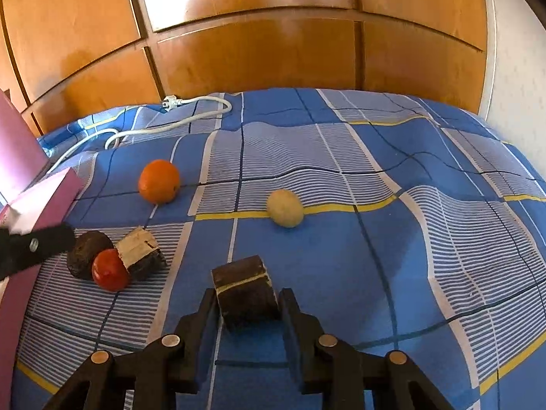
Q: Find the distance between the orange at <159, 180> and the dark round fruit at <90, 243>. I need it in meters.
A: 0.077 meters.
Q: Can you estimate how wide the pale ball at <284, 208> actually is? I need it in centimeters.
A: 2.3 centimeters.
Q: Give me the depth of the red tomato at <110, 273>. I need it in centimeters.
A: 13.3 centimeters.
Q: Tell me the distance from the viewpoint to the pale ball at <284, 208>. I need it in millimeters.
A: 156 millimeters.
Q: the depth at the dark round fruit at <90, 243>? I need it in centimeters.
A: 15.2 centimeters.
